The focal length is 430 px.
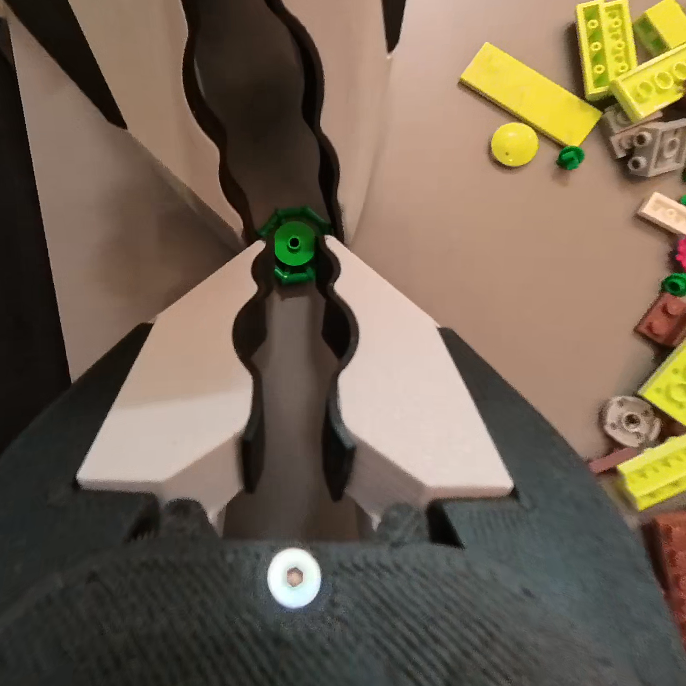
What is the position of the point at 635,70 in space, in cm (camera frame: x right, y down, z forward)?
(9.6, -9.1, 14.1)

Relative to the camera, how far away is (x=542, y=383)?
163 mm

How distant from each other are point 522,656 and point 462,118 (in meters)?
0.156

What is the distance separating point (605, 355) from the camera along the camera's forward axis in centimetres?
16.2

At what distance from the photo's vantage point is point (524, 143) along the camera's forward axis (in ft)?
0.498

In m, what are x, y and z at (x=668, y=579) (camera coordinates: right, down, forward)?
(0.100, 0.071, 0.162)

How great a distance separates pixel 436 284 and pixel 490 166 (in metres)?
0.047

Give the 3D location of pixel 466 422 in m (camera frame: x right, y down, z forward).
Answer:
(0.020, 0.012, 0.078)

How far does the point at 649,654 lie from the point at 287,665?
0.131 ft

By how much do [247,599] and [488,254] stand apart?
0.454 ft

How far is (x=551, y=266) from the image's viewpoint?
0.160m

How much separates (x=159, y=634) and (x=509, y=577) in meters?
0.039

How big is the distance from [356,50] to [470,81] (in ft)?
0.222

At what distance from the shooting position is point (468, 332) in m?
0.162

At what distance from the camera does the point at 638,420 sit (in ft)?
0.527

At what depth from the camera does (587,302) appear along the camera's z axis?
0.161 m

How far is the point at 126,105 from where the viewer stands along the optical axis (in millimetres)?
97

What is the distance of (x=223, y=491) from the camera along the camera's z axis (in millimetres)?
74
